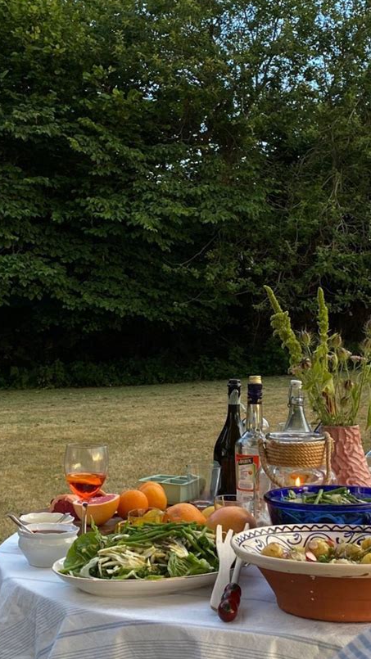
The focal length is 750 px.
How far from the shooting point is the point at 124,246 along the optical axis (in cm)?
1439

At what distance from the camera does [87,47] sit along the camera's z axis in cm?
1384

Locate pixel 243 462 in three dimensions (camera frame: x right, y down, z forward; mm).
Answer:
(128, 292, 1664)

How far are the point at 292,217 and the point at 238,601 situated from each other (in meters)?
13.4

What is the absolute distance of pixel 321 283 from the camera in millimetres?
14957

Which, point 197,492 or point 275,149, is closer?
point 197,492

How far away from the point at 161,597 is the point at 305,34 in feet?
49.6

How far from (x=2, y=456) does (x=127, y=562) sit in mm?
6080

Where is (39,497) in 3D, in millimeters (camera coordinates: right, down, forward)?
(-1033, 1190, 5350)

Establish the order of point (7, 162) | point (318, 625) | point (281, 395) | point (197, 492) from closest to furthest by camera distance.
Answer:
point (318, 625) < point (197, 492) < point (281, 395) < point (7, 162)

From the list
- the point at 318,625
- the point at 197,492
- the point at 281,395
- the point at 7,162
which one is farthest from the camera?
the point at 7,162

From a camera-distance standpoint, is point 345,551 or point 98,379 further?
point 98,379

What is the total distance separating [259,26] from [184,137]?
2.60 m

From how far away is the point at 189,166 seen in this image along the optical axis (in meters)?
14.2

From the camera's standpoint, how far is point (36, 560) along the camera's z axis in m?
1.35

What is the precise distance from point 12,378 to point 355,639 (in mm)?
13760

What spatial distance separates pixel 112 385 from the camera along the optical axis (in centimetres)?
1415

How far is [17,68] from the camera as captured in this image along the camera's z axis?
13.6m

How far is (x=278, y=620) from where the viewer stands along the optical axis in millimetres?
1060

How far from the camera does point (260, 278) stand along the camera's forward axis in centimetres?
1500

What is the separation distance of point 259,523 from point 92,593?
0.47 meters

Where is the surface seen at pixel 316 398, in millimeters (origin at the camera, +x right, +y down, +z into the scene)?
(292, 153, 1680)

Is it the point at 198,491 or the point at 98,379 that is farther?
the point at 98,379
